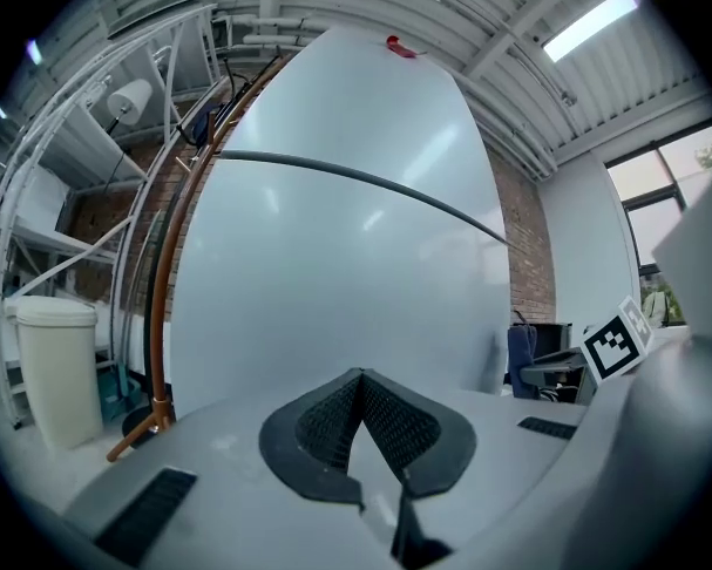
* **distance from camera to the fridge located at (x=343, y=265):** 18.2 cm.
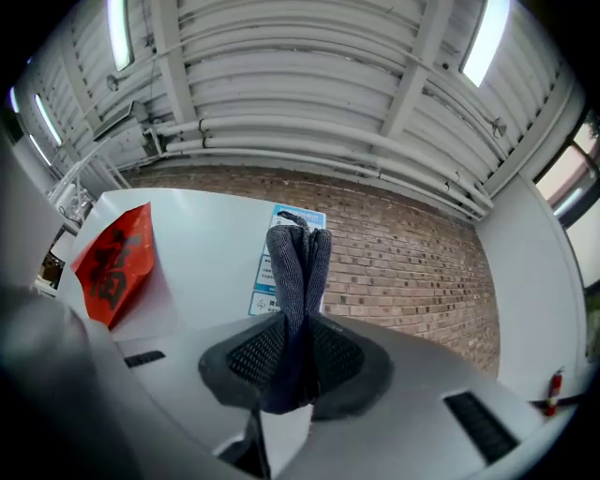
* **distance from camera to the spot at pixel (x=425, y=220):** 113.1 cm.
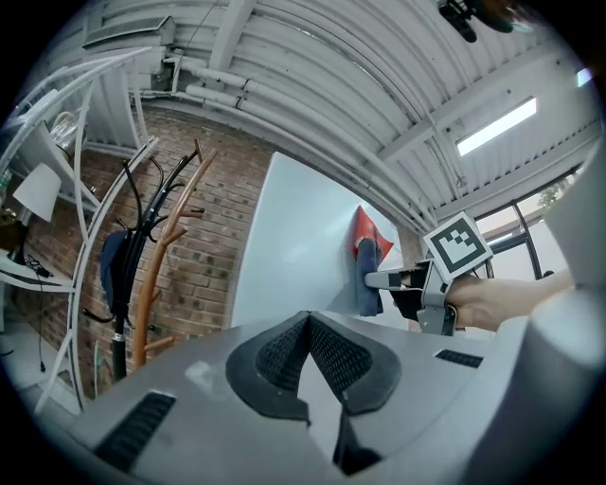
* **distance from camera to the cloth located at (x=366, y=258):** 25.9 cm.
